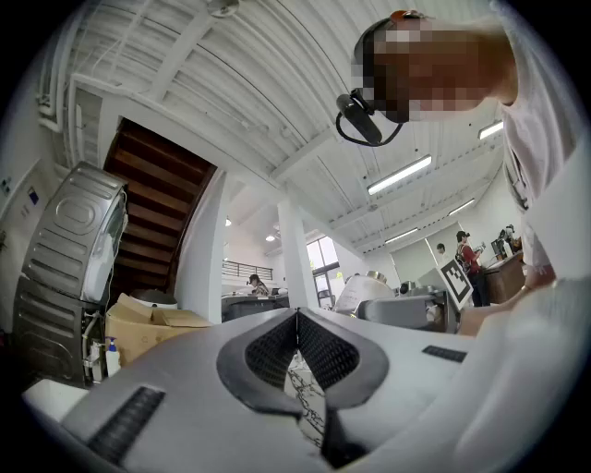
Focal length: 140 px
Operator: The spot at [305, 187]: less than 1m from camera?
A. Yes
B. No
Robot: B
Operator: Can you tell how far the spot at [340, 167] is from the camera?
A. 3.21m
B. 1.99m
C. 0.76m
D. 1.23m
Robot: B
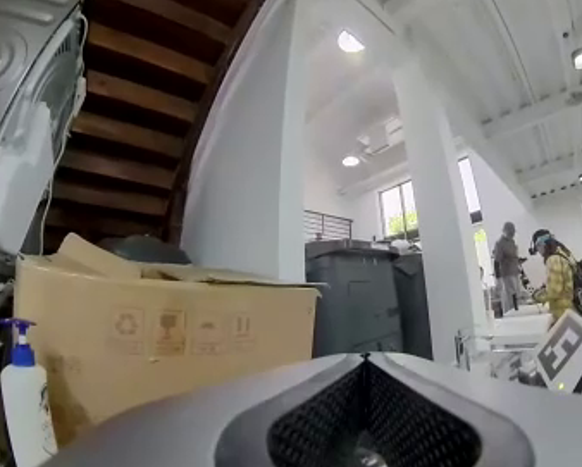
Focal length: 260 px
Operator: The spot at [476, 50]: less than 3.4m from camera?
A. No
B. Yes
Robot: B
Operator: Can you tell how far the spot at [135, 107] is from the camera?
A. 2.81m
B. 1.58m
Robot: B
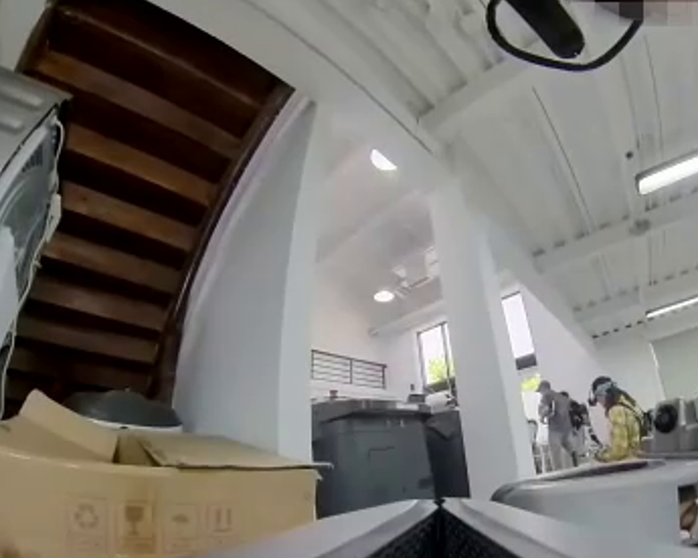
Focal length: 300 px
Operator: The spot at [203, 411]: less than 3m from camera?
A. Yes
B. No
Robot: A
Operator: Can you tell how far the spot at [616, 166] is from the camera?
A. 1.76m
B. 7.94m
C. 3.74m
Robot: A
